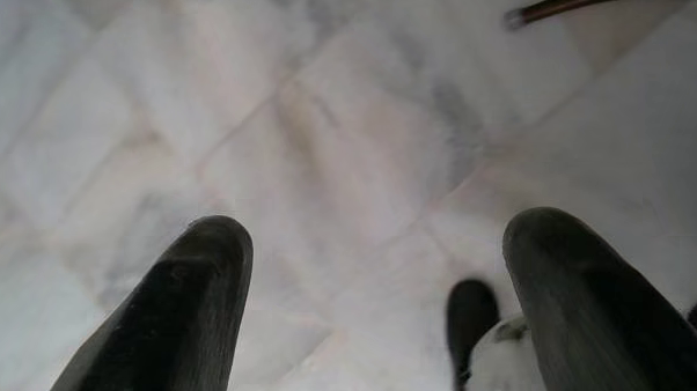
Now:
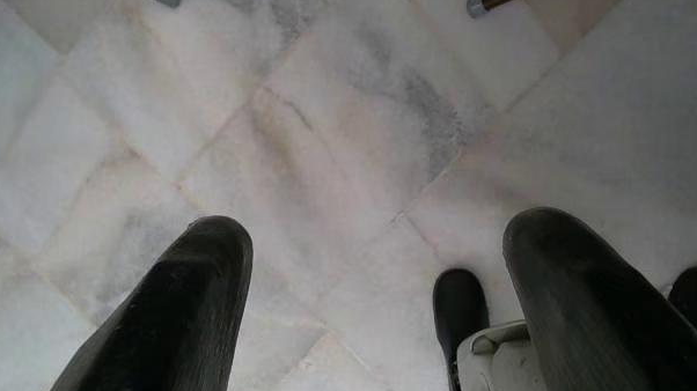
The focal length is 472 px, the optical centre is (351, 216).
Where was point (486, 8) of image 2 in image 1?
[526, 22]
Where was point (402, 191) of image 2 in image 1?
[422, 197]
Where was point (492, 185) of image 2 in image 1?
[514, 199]
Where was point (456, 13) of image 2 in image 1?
[493, 25]
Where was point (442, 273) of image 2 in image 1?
[456, 283]
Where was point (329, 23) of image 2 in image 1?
[364, 24]
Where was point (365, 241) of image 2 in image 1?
[381, 243]
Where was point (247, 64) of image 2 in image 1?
[278, 57]
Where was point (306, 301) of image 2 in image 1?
[316, 299]
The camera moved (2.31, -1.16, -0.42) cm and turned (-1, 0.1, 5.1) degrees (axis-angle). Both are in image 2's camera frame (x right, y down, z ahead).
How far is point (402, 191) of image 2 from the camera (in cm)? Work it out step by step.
In image 1: (422, 197)
Lens distortion: small
Corrected for the turn = (422, 197) rotated by (1, -0.1, -5.1) degrees = (419, 183)
Disparity in x = 419 − 402 = 17 px
Pixels from centre = 419 − 351 = 68 px
Depth = (focal length × move right − pixels from centre × move ahead) ÷ disparity = (472 × 2.31 − 68 × (-0.42)) ÷ 17 = (1090.32 − (-28.56)) ÷ 17 = 1118.88 ÷ 17 = 65.8 cm
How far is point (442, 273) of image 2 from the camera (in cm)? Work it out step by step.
In image 1: (456, 283)
Lens distortion: small
Corrected for the turn = (456, 283) rotated by (1, -0.1, -5.1) degrees = (460, 265)
Disparity in x = 460 − 442 = 18 px
Pixels from centre = 460 − 351 = 109 px
Depth = (focal length × move right − pixels from centre × move ahead) ÷ disparity = (472 × 2.31 − 109 × (-0.42)) ÷ 18 = (1090.32 − (-45.78)) ÷ 18 = 1136.1 ÷ 18 = 63.1 cm
